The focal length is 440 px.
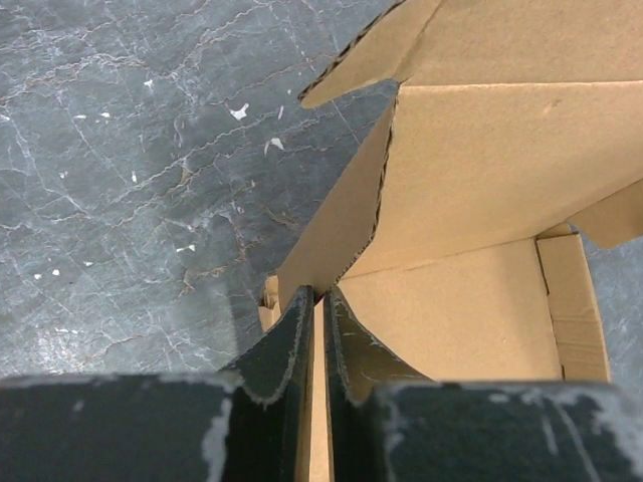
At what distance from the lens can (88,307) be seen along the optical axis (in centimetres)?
20.1

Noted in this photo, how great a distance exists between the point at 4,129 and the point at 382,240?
6.88 inches

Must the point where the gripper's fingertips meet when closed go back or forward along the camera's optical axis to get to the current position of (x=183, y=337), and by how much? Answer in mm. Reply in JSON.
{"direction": "forward", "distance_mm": 66}

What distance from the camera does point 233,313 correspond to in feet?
0.73

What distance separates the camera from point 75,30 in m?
0.20

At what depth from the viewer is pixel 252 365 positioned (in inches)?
3.28

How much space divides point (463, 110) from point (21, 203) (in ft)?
0.63

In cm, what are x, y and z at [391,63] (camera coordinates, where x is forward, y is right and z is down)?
(8.4, 1.3, -3.4)

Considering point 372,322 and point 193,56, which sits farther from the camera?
point 372,322

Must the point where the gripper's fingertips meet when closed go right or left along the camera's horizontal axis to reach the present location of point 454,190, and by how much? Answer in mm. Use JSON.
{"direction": "right", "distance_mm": 49}

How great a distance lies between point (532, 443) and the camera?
0.099 ft

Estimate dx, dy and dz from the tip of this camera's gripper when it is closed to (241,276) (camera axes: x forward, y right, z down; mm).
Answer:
(77, -41, 0)

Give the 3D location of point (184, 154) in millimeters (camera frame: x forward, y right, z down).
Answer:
(219, -69, -44)

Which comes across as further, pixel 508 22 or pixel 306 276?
pixel 306 276

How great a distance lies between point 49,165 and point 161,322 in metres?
0.09

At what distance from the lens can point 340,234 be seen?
0.13 metres

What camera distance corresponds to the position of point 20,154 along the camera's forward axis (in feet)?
0.64

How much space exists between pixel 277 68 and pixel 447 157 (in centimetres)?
14.5

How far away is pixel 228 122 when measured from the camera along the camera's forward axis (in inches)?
8.98

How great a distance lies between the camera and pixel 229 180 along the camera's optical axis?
227 mm

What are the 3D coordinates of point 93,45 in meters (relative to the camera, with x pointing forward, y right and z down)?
(0.207, -0.109, -0.093)

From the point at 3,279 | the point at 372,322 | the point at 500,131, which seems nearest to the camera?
the point at 500,131

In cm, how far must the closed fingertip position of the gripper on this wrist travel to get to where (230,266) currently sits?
8.9

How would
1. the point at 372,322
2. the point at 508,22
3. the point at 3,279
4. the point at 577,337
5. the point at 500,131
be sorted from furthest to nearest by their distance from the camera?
1. the point at 577,337
2. the point at 372,322
3. the point at 3,279
4. the point at 500,131
5. the point at 508,22

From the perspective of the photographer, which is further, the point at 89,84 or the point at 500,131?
the point at 89,84

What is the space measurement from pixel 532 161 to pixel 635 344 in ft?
0.89

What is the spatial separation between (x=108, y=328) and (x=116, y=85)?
0.12 m
